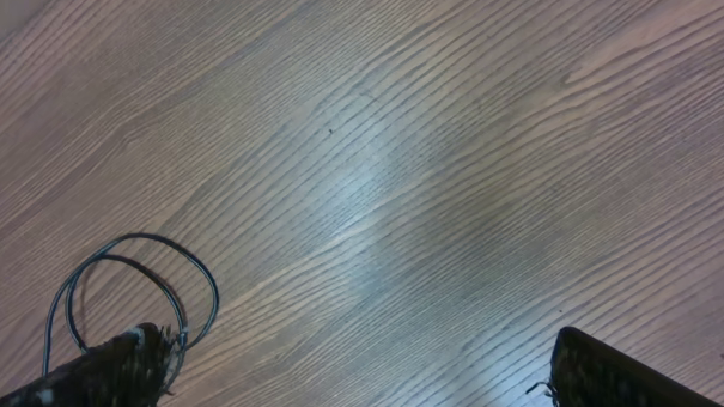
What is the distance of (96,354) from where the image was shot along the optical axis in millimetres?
73

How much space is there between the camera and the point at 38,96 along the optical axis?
0.420 metres

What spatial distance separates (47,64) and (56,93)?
3.3 cm

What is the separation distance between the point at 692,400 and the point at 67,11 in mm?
557

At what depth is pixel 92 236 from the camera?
42.3 cm

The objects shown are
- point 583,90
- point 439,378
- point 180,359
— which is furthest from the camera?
point 180,359

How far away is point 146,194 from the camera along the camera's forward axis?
1.357 ft

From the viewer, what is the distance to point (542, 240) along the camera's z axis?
14.78 inches

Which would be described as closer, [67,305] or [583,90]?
[583,90]

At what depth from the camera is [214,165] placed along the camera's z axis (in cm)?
40.4

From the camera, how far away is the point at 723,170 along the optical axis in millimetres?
355

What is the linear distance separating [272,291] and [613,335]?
343 mm

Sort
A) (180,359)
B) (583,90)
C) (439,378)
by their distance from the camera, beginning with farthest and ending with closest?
(180,359), (439,378), (583,90)

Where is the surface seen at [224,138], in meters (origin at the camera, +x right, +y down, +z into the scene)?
(-0.142, -0.067, 0.401)

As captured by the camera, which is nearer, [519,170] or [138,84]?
[519,170]

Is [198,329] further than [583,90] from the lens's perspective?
Yes

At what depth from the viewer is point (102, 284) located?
0.425 meters

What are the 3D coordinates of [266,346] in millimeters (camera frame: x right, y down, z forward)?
(-101, 151, 410)

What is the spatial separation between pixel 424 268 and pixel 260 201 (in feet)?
0.592

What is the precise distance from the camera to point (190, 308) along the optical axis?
41.6cm

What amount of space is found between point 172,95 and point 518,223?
1.231 feet

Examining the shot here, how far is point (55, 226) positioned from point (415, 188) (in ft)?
1.297

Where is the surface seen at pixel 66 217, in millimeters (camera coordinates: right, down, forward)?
(-324, 15, 425)
